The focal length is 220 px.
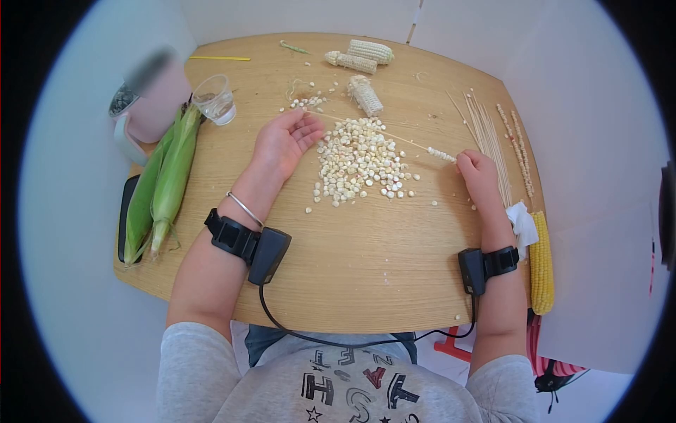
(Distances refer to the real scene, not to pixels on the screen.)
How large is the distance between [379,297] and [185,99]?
476 mm

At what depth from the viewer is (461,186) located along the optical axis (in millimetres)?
329

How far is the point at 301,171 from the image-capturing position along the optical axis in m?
0.31

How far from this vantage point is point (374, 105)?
12.50 inches

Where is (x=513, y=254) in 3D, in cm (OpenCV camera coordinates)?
(24.0, 5.4, 24.4)

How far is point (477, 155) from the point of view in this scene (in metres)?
0.28

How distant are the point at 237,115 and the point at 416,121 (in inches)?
12.78

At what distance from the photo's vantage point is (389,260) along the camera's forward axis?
0.951 ft

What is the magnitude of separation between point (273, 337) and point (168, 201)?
1.025 feet

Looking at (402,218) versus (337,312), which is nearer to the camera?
(337,312)

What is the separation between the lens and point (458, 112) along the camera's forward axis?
0.37m

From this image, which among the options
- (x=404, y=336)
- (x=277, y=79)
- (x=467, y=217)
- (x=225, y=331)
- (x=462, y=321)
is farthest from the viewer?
(x=404, y=336)

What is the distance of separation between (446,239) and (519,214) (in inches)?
7.04

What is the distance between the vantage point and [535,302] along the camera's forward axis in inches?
10.61

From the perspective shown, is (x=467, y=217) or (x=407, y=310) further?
(x=467, y=217)

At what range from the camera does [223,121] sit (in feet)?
1.02

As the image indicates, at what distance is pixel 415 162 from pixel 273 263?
0.841 ft

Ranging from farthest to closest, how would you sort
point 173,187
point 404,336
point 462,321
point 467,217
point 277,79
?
point 404,336, point 277,79, point 467,217, point 462,321, point 173,187

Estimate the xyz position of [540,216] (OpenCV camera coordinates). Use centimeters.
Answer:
(37.2, 0.0, 29.3)

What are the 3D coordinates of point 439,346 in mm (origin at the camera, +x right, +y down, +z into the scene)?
(451, 633, 854)

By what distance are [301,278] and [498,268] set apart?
0.915 ft

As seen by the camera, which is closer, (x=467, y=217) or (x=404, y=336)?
(x=467, y=217)

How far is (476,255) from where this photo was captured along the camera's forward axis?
265 millimetres
